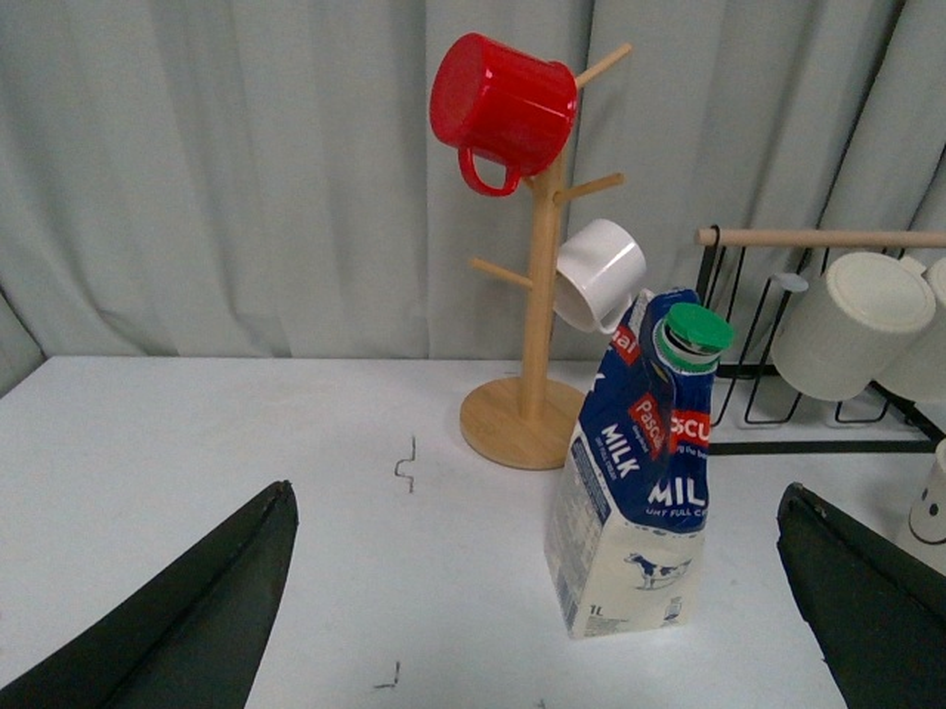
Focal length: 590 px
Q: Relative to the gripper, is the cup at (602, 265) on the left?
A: No.
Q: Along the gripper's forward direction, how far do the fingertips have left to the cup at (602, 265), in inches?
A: 14.3 in in the pointing direction.
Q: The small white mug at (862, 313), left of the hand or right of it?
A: Pretty sure it's right.
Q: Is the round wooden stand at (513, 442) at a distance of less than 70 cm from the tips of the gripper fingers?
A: Yes.
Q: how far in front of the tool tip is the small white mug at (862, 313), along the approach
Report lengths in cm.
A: Roughly 29.8 cm ahead of the tips.
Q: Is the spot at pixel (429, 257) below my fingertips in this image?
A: No.
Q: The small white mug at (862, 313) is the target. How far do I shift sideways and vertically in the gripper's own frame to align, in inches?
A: It's 10.5 in right and 4.2 in down.
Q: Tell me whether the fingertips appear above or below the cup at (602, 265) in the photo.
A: The fingertips appear below the cup at (602, 265) in the photo.
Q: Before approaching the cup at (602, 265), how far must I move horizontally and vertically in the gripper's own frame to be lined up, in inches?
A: Go 3.7 in right and 3.8 in down.
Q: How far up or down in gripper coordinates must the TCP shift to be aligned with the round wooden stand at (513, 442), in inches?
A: Move the gripper 9.5 in down.
